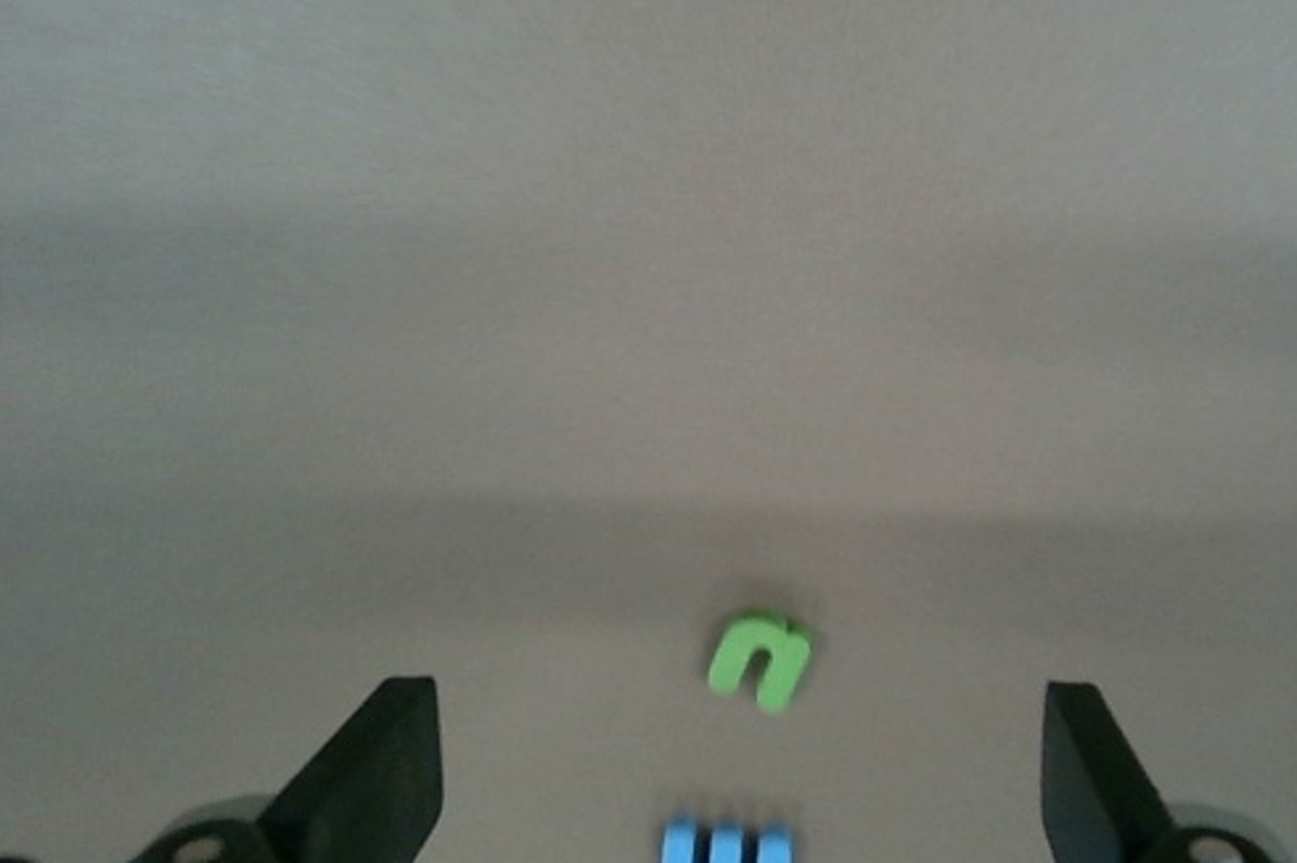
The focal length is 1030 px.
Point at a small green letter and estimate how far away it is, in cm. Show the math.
Position in the image: (753, 634)
Edges: (721, 644), (800, 674)
Span in the image = sqrt((800 - 721)^2 + (674 - 644)^2) = 85 px
Physical span: about 2.3 cm
Distance = focal length * physical span / span in the image = 1030 * 2.3 / 85 = 27.9 cm
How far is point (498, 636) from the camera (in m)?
0.286
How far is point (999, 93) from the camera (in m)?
0.259
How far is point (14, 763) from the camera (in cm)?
29.3
